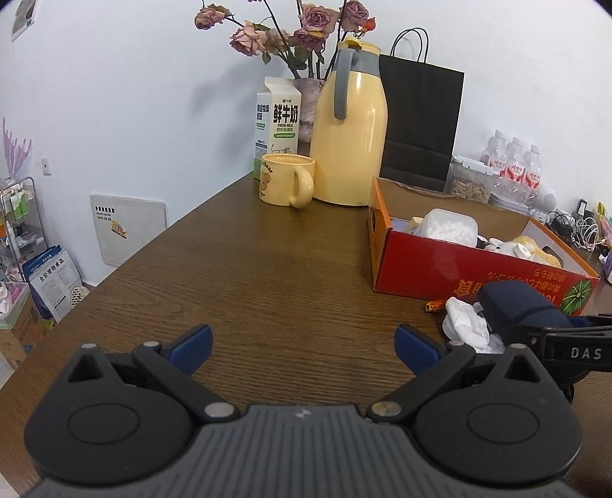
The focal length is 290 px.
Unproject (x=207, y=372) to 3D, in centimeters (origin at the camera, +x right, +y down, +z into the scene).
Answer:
(-6.9, 8.3, 18.4)

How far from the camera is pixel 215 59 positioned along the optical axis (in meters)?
0.643

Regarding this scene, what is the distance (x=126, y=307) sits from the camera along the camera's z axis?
0.749 feet

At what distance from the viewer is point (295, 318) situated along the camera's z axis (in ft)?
0.805

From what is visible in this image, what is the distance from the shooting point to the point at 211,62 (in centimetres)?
64.8

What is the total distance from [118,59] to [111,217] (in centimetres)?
61.7

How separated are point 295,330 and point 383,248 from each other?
113 millimetres

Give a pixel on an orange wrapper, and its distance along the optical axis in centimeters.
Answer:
(434, 305), 25.8 centimeters

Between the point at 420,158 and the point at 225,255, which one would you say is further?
the point at 420,158

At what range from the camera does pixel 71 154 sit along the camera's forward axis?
0.850 metres

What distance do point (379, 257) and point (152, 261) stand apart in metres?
0.251

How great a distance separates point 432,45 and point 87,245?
1.526m

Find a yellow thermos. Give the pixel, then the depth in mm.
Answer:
[348, 134], 455 mm

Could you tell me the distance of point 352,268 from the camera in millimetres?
328

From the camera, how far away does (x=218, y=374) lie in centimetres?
18.4

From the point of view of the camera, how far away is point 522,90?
0.511m

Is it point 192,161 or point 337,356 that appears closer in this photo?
point 337,356

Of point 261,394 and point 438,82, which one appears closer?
point 261,394

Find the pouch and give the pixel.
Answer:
(520, 307)

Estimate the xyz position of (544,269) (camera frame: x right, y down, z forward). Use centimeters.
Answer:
(26.9, 1.4, 23.5)
